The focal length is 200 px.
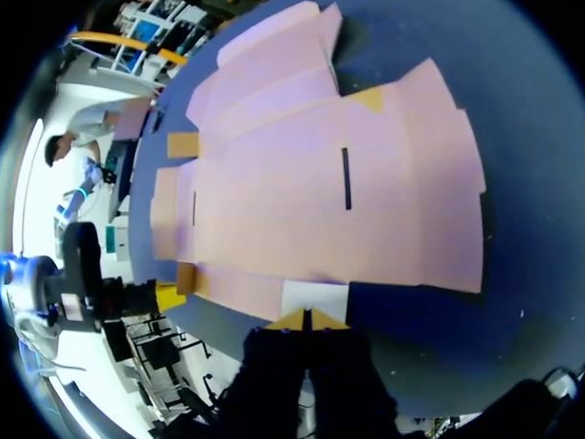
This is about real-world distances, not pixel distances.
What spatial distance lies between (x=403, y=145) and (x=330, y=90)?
7.8 cm

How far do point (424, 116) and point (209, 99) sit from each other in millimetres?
284

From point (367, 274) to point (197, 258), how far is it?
194 millimetres

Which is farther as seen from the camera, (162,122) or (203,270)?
(162,122)

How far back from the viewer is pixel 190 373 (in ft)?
6.065

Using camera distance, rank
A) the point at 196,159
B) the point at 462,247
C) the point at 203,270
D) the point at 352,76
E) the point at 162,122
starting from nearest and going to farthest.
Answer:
1. the point at 462,247
2. the point at 352,76
3. the point at 203,270
4. the point at 196,159
5. the point at 162,122

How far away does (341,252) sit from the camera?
12.6cm

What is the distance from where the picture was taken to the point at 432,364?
8.1 cm

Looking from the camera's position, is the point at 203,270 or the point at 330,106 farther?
the point at 203,270

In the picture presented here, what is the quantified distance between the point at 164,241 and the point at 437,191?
0.990 ft

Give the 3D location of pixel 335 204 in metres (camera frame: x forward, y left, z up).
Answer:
(0.131, -0.029, 0.010)

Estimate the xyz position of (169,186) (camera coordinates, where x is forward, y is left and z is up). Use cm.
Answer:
(24.5, 17.8, 4.9)

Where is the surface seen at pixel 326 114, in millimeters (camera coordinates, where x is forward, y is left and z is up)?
(139, -25, 83)

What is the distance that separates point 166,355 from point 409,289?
2831mm

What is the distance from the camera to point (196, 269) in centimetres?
21.9

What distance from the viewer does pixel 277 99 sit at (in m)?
0.168

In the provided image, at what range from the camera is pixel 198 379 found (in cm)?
172.7

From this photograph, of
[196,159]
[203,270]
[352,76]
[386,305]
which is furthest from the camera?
[196,159]

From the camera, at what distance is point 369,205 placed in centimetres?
11.7

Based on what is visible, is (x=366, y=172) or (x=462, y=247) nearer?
(x=462, y=247)

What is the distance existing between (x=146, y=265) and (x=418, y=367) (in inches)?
20.06

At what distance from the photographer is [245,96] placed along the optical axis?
19.6 centimetres

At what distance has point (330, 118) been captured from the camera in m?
0.137
